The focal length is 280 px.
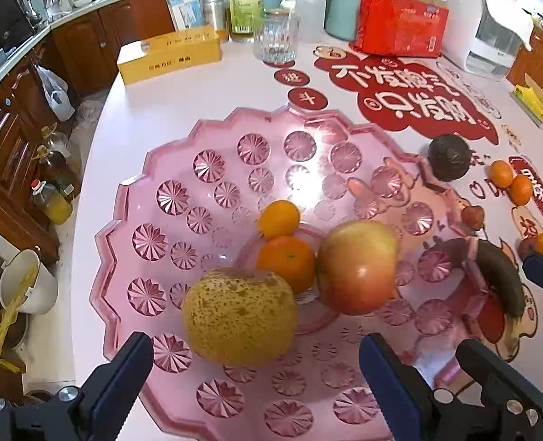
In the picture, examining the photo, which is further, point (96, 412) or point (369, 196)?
point (369, 196)

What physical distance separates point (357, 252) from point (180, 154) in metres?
0.16

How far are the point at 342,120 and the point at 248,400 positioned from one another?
234 millimetres

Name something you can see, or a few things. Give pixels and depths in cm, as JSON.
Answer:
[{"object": "pink fruit bowl", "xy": [162, 270], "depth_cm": 19.4}]

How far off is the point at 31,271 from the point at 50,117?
87.8cm

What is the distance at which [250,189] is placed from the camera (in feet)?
0.83

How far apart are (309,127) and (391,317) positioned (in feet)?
0.57

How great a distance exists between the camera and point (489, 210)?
287 millimetres

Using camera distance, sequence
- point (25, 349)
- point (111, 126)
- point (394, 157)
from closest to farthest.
point (394, 157) → point (111, 126) → point (25, 349)

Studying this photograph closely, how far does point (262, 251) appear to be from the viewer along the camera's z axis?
205 mm

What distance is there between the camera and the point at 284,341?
15.2cm

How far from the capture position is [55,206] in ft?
3.39

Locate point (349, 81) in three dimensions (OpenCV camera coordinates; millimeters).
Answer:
(130, -232, 418)

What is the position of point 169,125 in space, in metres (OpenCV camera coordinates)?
(-0.129, -0.128, 0.341)

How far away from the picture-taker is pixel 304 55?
18.48 inches

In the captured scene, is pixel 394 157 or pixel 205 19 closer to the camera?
pixel 394 157

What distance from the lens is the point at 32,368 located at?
719 mm

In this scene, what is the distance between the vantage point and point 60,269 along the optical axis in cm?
96.6
